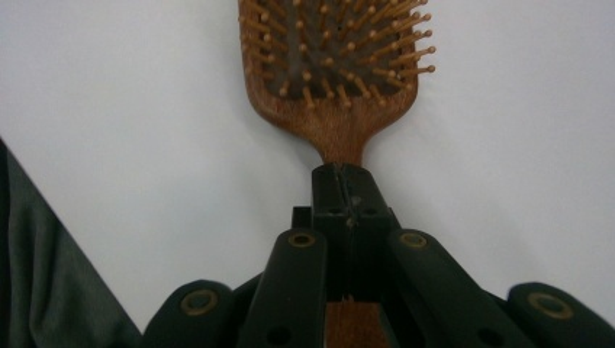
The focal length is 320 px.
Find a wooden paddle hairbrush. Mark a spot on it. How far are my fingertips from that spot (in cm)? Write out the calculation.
Where the fingertips would meet: pixel (331, 192), depth ≈ 11.2 cm
Wooden paddle hairbrush: pixel (331, 57), depth ≈ 13.3 cm
Ahead = object depth − fingertip depth = 13.3 − 11.2 = 2.1 cm
Right of the fingertips ≈ 0.2 cm
Down from the fingertips ≈ -5.6 cm
Distance = √(ahead² + right² + down²) = √(2.1² + 0.2² + (-5.6)²) = 6.0 cm
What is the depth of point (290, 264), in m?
0.062
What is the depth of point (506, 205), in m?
0.164
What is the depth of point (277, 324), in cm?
4.7
